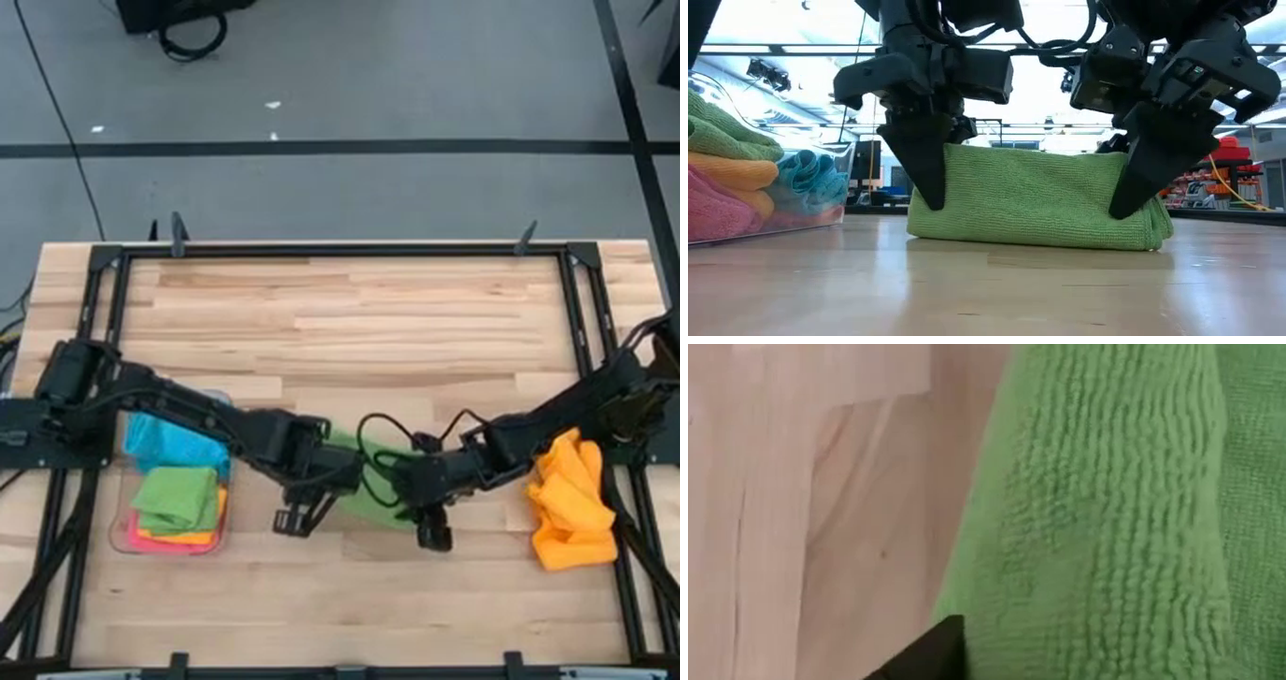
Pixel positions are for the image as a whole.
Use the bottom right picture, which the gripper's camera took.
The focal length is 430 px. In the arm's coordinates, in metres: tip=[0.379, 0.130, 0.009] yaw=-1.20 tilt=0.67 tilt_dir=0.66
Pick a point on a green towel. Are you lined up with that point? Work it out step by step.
Green towel: at (1106, 634)
Spot straight below the gripper: (1036, 631)
Error right in the picture ≈ 0.017 m
Error up in the picture ≈ -0.004 m
Picture right, in the arm's axes = (cos(yaw), sin(yaw)) = (cos(-1.20), sin(-1.20)) = (0.362, -0.932)
Picture up, in the arm's axes = (-sin(yaw), cos(yaw)) = (0.932, 0.362)
Move = error right × picture right + error up × picture up = 0.017 × (0.362, -0.932) + (-0.004) × (0.932, 0.362) = (0.002, -0.017) m
New position = tip + move = (0.379, 0.130) + (0.002, -0.017) = (0.381, 0.113) m
Distance to move = √(0.002² + (-0.017)²) = 0.017 m
Lined up (within 0.02 m)? 0.017 < 0.02, so yes
